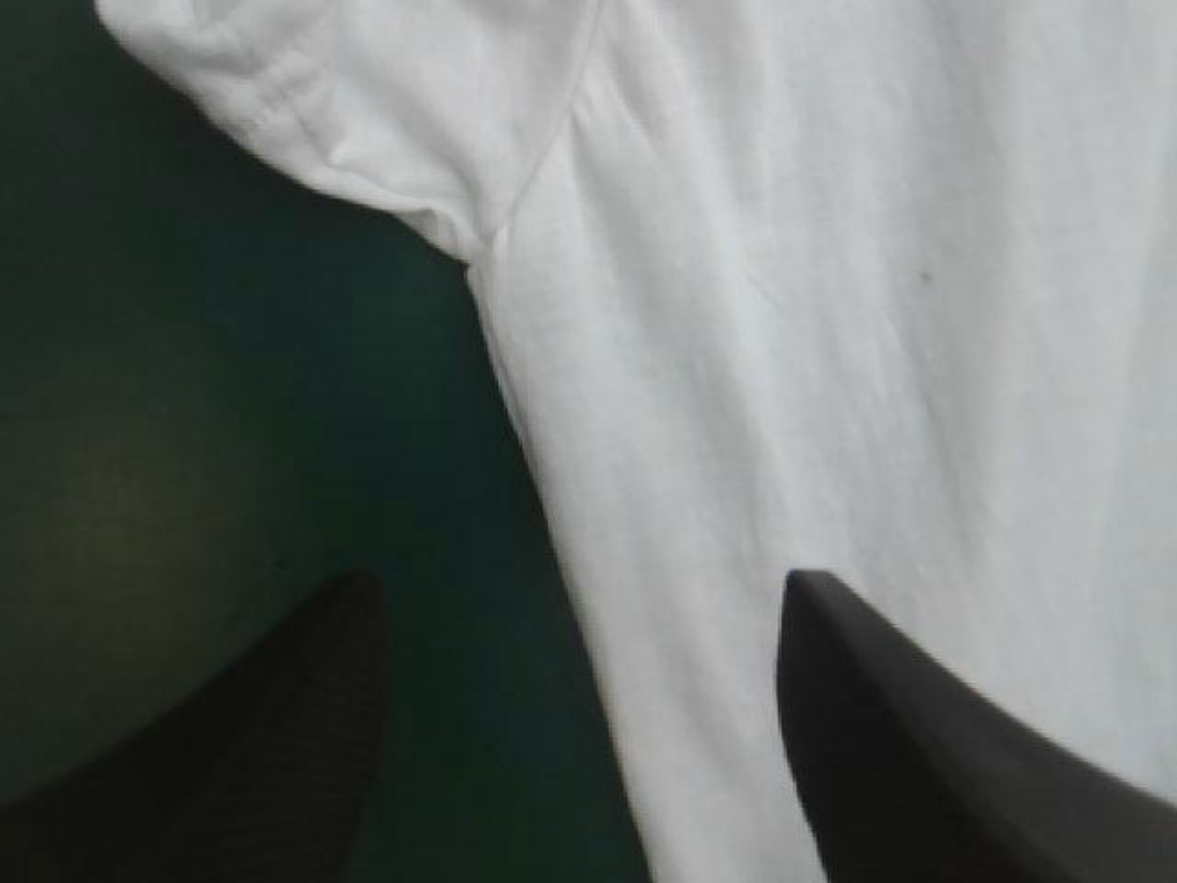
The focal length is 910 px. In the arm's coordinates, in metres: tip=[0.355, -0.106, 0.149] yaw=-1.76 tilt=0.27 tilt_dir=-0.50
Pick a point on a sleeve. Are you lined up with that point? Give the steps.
Sleeve: pixel (352, 111)
Spot straight below the gripper: (560, 515)
Offset right in the image ≈ -0.037 m
Offset up in the image ≈ 0.081 m
Image right, in the arm's axes = (cos(yaw), sin(yaw)) = (cos(-1.76), sin(-1.76)) = (-0.188, -0.982)
Image up, in the arm's axes = (-sin(yaw), cos(yaw)) = (0.982, -0.188)
Move = offset right × image right + offset up × image up = -0.037 × (-0.188, -0.982) + 0.081 × (0.982, -0.188) = (0.086, 0.021) m
Goal = tip + move = (0.355, -0.106) + (0.086, 0.021) = (0.441, -0.085) m
Length of the move = √(0.086² + 0.021²) = 0.089 m
Lined up (within 0.02 m)? 0.089 ≥ 0.02, so no
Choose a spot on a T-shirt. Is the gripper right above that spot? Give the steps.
T-shirt: pixel (828, 332)
Spot straight below the gripper: (560, 515)
Offset right in the image ≈ 0.056 m
Offset up in the image ≈ 0.036 m
Image right, in the arm's axes = (cos(yaw), sin(yaw)) = (cos(-1.76), sin(-1.76)) = (-0.188, -0.982)
Image up, in the arm's axes = (-sin(yaw), cos(yaw)) = (0.982, -0.188)
Move = offset right × image right + offset up × image up = 0.056 × (-0.188, -0.982) + 0.036 × (0.982, -0.188) = (0.025, -0.062) m
Goal = tip + move = (0.355, -0.106) + (0.025, -0.062) = (0.380, -0.168) m
Length of the move = √(0.025² + (-0.062)²) = 0.067 m
Lined up (within 0.02 m)? 0.067 ≥ 0.02, so no
